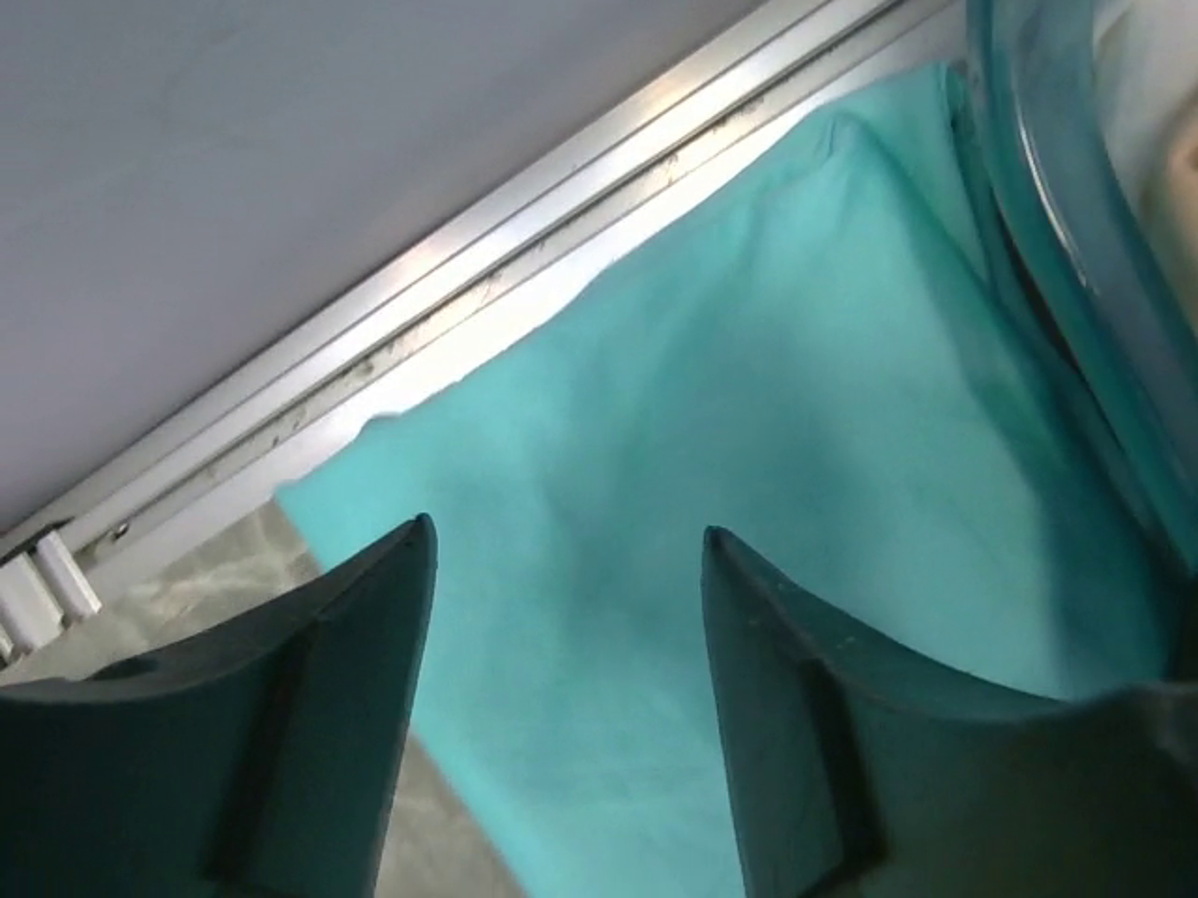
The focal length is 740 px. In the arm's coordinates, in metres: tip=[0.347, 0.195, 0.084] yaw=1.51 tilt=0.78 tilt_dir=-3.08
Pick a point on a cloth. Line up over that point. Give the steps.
Cloth: at (800, 375)
Spot straight below the gripper: (607, 490)
Gap right in the picture ≈ 0.054 m
Gap up in the picture ≈ 0.034 m
Picture right, in the arm's axes = (cos(yaw), sin(yaw)) = (cos(1.51), sin(1.51)) = (0.061, 0.998)
Picture up, in the arm's axes = (-sin(yaw), cos(yaw)) = (-0.998, 0.061)
Move = gap right × picture right + gap up × picture up = 0.054 × (0.061, 0.998) + 0.034 × (-0.998, 0.061) = (-0.031, 0.056) m
Target = tip + move = (0.347, 0.195) + (-0.031, 0.056) = (0.316, 0.251) m
Length of the move = √((-0.031)² + 0.056²) = 0.064 m
Lined up before the move (within 0.02 m)? 0.064 ≥ 0.02, so no
